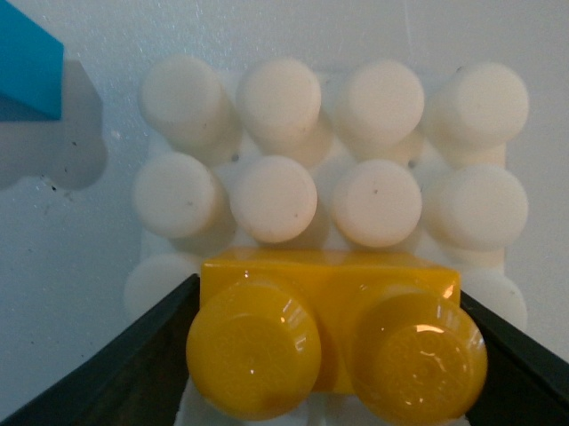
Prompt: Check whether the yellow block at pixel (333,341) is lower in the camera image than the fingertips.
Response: yes

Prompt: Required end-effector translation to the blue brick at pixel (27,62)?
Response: 89 mm left, 57 mm up and 42 mm forward

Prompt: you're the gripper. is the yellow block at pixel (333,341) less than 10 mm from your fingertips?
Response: no

